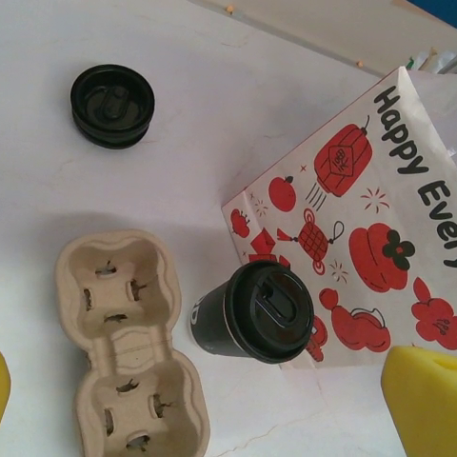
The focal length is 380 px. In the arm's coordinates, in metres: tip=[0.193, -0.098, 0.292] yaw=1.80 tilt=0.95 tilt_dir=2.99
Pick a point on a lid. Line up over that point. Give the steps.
Lid: at (112, 97)
Where the gripper would land: (46, 385)
Gap right in the picture ≈ 0.026 m
Gap up in the picture ≈ 0.300 m
Picture right, in the arm's axes = (cos(yaw), sin(yaw)) = (cos(1.80), sin(1.80)) = (-0.227, 0.974)
Picture up, in the arm's axes = (-sin(yaw), cos(yaw)) = (-0.974, -0.227)
Move = gap right × picture right + gap up × picture up = 0.026 × (-0.227, 0.974) + 0.300 × (-0.974, -0.227) = (-0.298, -0.043) m
Goal = tip + move = (0.193, -0.098) + (-0.298, -0.043) = (-0.105, -0.141) m
Length of the move = √((-0.298)² + (-0.043)²) = 0.301 m
Lined up before the move (within 0.02 m)? 0.301 ≥ 0.02, so no
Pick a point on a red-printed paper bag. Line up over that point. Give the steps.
Red-printed paper bag: at (368, 209)
Where the gripper would land: (46, 385)
Gap right in the picture ≈ 0.204 m
Gap up in the picture ≈ 0.126 m
Picture right, in the arm's axes = (cos(yaw), sin(yaw)) = (cos(1.80), sin(1.80)) = (-0.227, 0.974)
Picture up, in the arm's axes = (-sin(yaw), cos(yaw)) = (-0.974, -0.227)
Move = gap right × picture right + gap up × picture up = 0.204 × (-0.227, 0.974) + 0.126 × (-0.974, -0.227) = (-0.169, 0.170) m
Goal = tip + move = (0.193, -0.098) + (-0.169, 0.170) = (0.024, 0.072) m
Length of the move = √((-0.169)² + 0.170²) = 0.240 m
Lined up before the move (within 0.02 m)? 0.240 ≥ 0.02, so no
